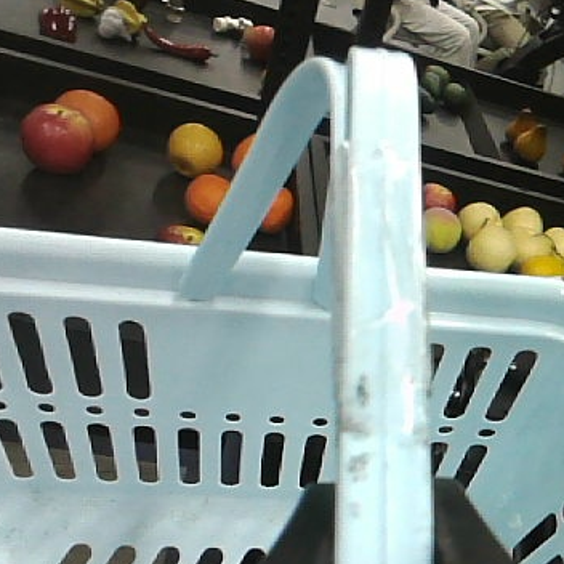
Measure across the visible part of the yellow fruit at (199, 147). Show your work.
Physical size ≈ 8.4 cm
Edges: (167, 156), (221, 142)
Size in pixels = sqrt((221 - 167)^2 + (156 - 142)^2) = 56 px
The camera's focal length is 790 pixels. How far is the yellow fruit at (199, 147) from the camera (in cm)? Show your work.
Depth = focal length * physical size / size in pixels = 790 * 8.4 / 56 = 118.5 cm
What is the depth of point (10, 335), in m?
0.253
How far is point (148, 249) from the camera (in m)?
0.239
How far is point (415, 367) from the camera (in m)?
0.115
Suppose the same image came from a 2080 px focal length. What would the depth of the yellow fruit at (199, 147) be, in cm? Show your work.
Depth = focal length * physical size / size in pixels = 2080 * 8.4 / 56 = 312.0 cm
